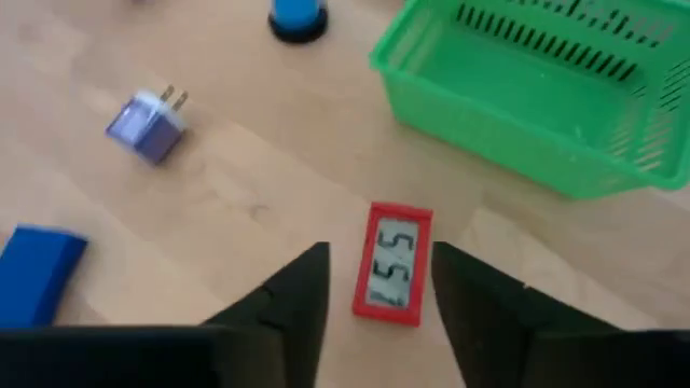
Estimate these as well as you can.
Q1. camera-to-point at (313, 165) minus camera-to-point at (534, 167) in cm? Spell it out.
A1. three centimetres

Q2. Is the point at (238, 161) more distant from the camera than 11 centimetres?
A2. yes

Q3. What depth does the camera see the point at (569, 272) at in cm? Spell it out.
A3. nineteen centimetres

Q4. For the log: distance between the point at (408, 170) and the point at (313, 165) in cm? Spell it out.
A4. six centimetres

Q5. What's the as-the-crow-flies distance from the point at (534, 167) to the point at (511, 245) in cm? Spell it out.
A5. five centimetres

